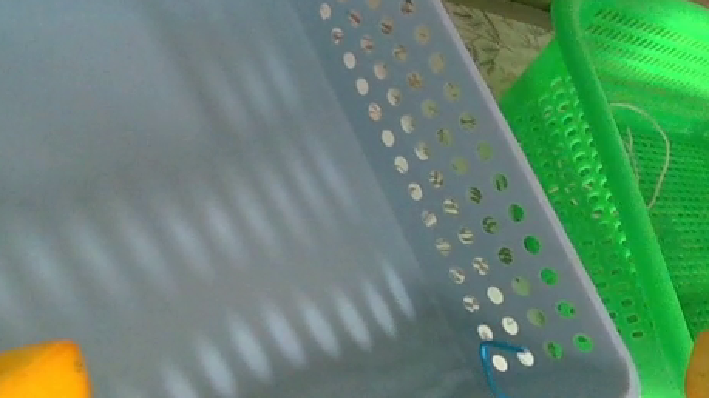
The distance from the gripper fingertips to the light-blue perforated plastic basket at (385, 131) is what? Reply in plain English. Distance from the fingertips to the light-blue perforated plastic basket at (385, 131): 8.3 inches.
